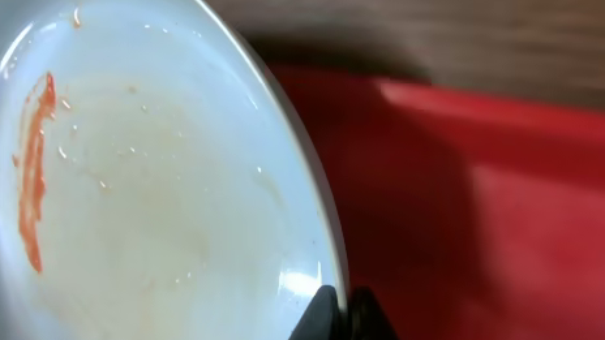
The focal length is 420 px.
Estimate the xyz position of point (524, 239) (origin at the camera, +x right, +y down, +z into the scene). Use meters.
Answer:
(0.053, 0.017, 0.097)

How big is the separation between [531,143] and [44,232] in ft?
0.531

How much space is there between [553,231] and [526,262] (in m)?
0.010

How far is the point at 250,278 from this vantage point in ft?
0.394

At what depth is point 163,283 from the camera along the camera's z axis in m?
0.136

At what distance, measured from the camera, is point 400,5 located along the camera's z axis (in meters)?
0.112

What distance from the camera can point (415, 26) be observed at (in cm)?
11.0

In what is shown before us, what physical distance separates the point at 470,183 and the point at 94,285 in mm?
127

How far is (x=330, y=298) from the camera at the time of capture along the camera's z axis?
84 mm

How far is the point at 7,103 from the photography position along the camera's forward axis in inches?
6.24

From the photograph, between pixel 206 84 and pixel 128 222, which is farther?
pixel 128 222

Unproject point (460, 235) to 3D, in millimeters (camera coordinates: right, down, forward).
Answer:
(41, 17, 106)

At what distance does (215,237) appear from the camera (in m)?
0.123

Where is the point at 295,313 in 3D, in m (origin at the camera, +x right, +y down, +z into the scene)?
(-0.001, 0.038, 0.114)

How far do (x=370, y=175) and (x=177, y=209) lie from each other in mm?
57

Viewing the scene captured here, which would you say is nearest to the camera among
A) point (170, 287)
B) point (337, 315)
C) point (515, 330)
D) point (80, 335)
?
point (337, 315)

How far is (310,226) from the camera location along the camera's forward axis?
0.352 feet

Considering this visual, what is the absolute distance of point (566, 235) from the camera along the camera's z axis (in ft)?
0.302

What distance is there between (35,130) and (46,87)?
0.67 inches

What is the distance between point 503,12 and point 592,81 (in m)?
0.026

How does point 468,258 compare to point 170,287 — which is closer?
point 468,258

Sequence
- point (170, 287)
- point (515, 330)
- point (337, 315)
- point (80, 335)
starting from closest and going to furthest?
point (337, 315)
point (515, 330)
point (170, 287)
point (80, 335)

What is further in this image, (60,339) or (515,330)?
(60,339)
